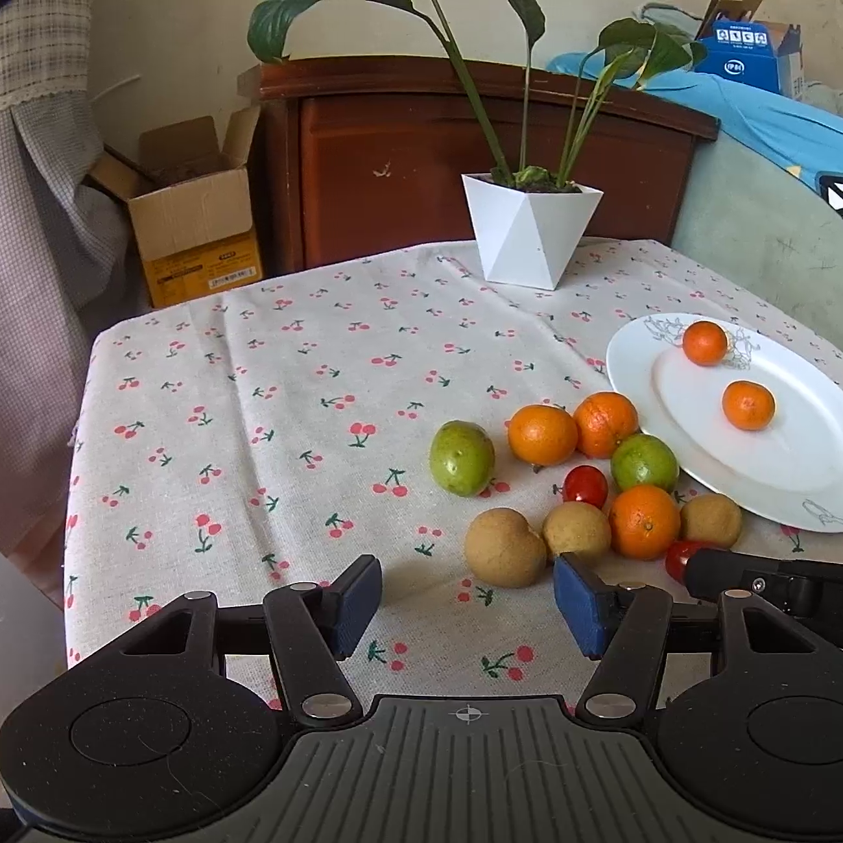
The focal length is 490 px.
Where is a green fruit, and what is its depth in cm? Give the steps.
Position in the image: (463, 449)
Opposite edges: (455, 494), (468, 422)
Size in the image = sqrt((468 - 455)^2 + (494 - 422)^2) = 73 px
Physical size: about 3.0 cm
Depth = focal length * physical size / size in the image = 490 * 3.0 / 73 = 20.1 cm
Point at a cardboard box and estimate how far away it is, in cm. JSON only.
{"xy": [189, 203], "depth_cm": 36.1}
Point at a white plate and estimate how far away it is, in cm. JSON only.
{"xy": [816, 472], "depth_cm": 22.9}
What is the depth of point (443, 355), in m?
0.281
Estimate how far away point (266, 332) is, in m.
0.285
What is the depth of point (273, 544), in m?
0.174
